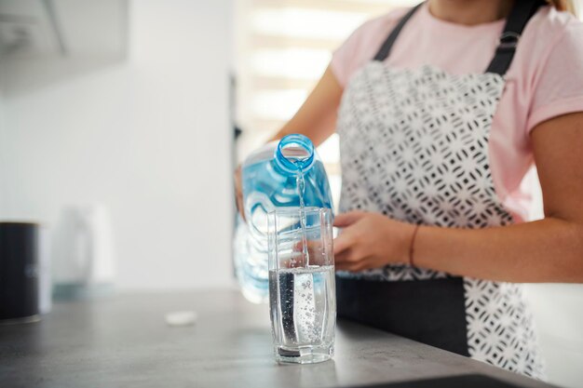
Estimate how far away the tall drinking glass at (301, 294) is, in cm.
61.6
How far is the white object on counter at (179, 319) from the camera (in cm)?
98.3
